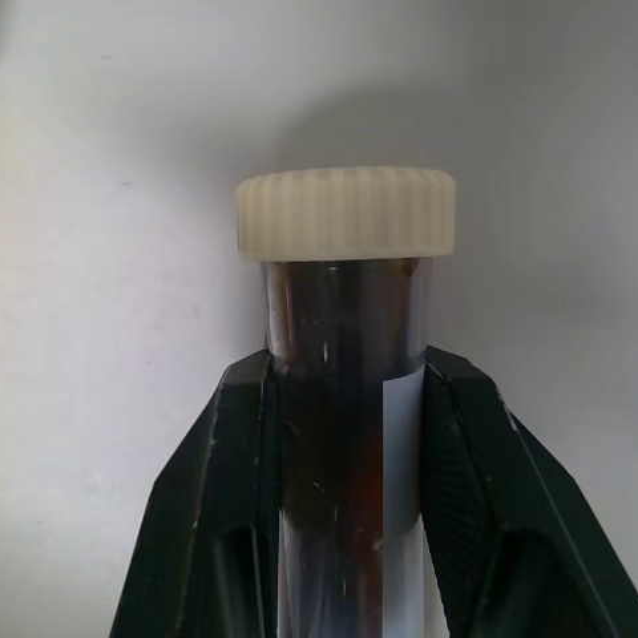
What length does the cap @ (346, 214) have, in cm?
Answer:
3.4 centimetres end to end.
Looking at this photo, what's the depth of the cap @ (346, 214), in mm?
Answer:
I'd estimate 70 millimetres.
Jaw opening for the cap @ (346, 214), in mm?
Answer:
I'd put it at 12 millimetres.
